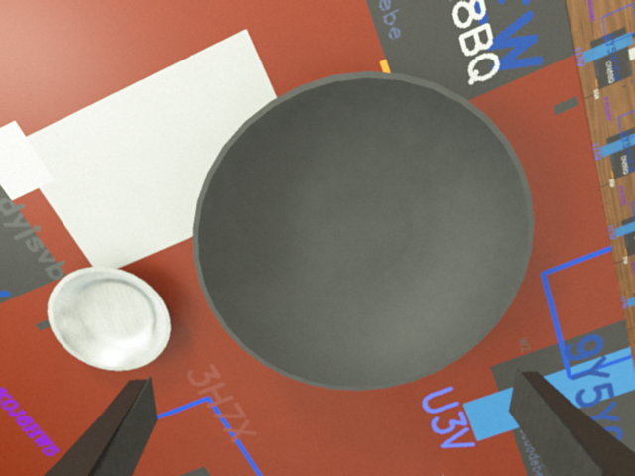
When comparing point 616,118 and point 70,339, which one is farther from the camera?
point 616,118

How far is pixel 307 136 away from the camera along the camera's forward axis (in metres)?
0.24

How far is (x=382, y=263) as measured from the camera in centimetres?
28.0

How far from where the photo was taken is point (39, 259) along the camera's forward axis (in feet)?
0.91

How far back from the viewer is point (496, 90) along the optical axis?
0.808 feet

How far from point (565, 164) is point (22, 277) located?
377mm

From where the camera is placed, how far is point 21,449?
1.108ft

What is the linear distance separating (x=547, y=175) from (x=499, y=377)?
0.16 meters

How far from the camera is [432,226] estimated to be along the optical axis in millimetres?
270

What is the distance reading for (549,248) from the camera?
0.28 metres

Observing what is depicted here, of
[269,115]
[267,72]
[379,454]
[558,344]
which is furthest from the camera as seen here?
[379,454]

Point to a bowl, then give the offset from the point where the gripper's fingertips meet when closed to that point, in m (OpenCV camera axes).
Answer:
[363, 231], offset (0.026, -0.050, 0.155)

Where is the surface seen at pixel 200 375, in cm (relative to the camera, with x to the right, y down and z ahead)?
(-9.1, 10.7, 31.5)

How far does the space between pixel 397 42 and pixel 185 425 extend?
32.6cm

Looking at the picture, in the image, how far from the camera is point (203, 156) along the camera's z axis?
25.7cm

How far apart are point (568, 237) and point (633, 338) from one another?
1131 mm

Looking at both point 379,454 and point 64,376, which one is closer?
point 64,376

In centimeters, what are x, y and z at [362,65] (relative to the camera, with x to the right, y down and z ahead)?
(2.7, -10.3, 24.0)
